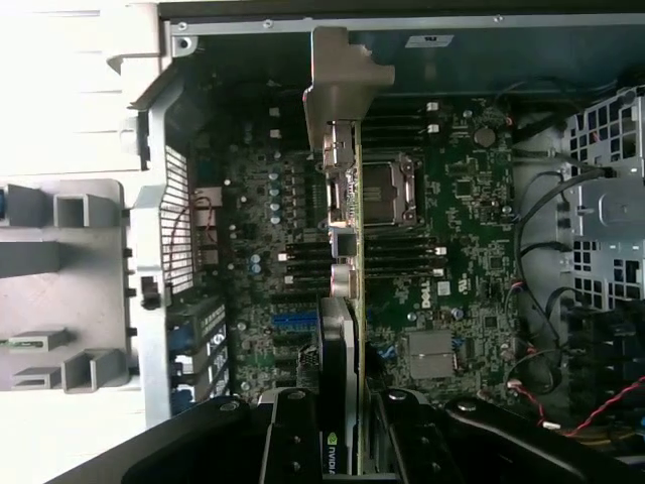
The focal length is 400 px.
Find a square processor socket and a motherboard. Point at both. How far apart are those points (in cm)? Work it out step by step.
Square processor socket: pixel (388, 175), depth ≈ 38.2 cm
Motherboard: pixel (437, 214), depth ≈ 38.6 cm
Offset across the image ≈ 6.1 cm
Depth offset = 38.6 - 38.2 = 0.4 cm
Total distance = √(offset across the image² + depth offset²) = √(6.1² + 0.4²) = 6.1 cm
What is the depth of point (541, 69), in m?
0.325
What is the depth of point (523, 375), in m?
0.391
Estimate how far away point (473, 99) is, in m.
0.385
